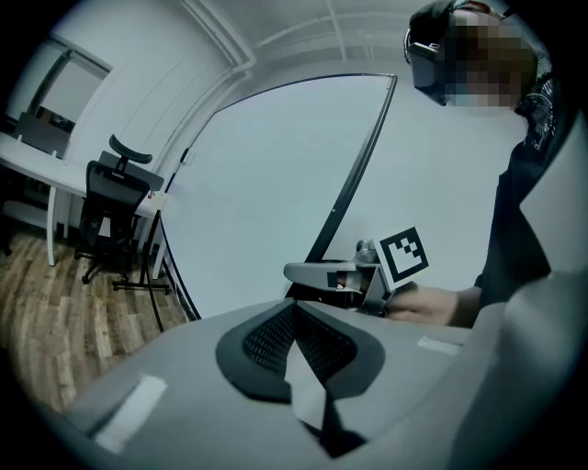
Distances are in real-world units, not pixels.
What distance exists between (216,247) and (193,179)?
1.583 ft

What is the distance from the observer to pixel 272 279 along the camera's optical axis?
327 mm

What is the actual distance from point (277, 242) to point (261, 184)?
0.631ft

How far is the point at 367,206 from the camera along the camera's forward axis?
0.274 meters

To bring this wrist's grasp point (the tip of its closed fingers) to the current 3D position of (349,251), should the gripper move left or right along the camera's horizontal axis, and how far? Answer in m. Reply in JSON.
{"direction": "right", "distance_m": 0.106}

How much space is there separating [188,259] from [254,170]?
0.447m

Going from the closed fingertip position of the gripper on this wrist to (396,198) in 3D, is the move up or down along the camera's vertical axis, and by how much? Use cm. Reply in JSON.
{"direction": "up", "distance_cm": 13.0}

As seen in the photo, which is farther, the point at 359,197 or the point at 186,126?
the point at 186,126

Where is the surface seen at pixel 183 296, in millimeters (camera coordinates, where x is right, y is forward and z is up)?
(-1085, 1085, -616)

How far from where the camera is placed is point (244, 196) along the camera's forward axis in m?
0.424

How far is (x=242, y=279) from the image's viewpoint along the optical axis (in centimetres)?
36.4

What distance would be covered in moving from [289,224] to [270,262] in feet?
0.352

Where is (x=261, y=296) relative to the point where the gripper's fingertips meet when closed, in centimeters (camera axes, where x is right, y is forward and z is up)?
(-9.0, 21.9, -10.2)

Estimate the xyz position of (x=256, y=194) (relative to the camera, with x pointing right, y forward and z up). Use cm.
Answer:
(-11.3, 40.6, 12.3)

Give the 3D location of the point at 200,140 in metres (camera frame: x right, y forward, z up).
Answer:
(-0.642, 0.745, 0.648)

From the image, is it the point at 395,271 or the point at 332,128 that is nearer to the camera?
the point at 395,271

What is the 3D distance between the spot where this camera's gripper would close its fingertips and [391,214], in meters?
0.258

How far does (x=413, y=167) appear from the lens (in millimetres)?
243

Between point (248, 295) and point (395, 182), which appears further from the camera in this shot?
point (248, 295)

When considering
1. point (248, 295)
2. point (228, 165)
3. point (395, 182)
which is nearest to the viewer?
point (395, 182)

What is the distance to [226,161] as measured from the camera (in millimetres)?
521

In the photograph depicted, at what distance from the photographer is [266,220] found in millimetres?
370

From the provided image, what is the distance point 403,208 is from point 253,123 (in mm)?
666

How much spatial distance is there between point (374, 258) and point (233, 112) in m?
1.028

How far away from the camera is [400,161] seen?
0.258m

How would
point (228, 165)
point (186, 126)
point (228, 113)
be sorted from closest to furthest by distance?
point (228, 165) < point (228, 113) < point (186, 126)

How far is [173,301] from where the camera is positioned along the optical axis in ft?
3.429
